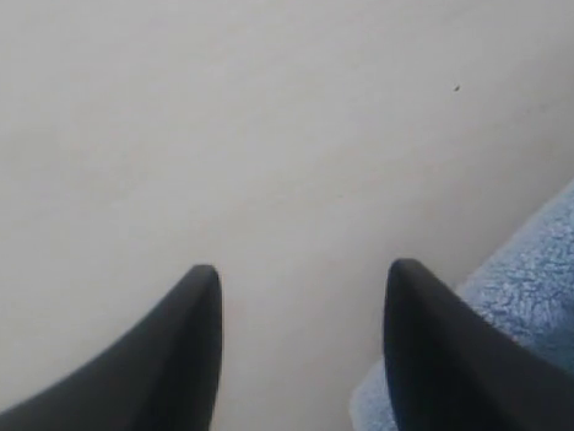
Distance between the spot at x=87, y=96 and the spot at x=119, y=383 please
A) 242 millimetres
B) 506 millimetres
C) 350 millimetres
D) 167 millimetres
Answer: D
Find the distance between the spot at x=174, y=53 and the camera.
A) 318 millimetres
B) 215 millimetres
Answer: B
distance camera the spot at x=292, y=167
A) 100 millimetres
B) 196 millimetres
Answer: B
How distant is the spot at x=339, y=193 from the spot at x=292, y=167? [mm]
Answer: 18 millimetres
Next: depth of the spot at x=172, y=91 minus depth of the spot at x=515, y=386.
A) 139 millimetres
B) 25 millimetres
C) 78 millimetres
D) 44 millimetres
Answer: A
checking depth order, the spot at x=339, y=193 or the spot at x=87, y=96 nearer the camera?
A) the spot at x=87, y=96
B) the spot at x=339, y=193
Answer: B
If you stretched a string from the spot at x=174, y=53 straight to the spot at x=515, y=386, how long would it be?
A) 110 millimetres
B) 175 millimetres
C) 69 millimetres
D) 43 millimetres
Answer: B
